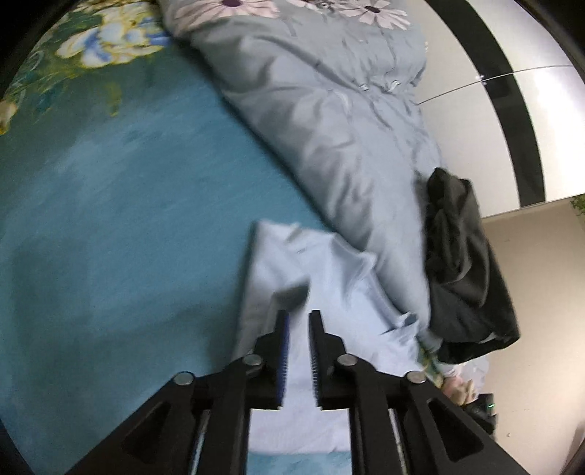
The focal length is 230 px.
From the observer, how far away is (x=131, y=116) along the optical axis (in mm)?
130

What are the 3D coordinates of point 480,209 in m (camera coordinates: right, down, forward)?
(1.471, -0.352, 1.324)

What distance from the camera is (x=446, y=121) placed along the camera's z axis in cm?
105.5

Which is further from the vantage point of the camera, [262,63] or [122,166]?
[262,63]

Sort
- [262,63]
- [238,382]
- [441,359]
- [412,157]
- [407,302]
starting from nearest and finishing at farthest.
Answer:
1. [238,382]
2. [262,63]
3. [407,302]
4. [441,359]
5. [412,157]

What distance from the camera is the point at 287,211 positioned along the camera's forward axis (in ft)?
0.749

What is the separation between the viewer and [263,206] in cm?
20.9

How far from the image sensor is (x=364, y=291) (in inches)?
11.01

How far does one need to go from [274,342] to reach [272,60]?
247mm

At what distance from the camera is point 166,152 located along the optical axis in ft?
0.501

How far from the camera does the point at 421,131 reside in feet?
2.112

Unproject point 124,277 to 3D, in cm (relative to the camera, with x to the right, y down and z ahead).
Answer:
(-11.6, 1.6, 12.2)

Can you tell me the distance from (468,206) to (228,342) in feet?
1.661

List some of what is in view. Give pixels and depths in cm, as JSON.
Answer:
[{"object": "bunched quilt", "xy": [329, 139], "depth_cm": 21.1}, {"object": "light blue shirt", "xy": [329, 292], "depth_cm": 23.2}, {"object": "grey quilt", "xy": [329, 121], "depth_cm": 20.9}, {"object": "dark garment", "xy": [461, 263], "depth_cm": 32.6}, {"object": "teal floral bedspread", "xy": [110, 219], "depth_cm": 11.9}]

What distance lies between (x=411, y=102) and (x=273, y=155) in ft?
3.374

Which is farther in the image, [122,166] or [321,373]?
[122,166]

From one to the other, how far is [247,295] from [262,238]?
0.166 feet

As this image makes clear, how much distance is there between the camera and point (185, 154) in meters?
0.164
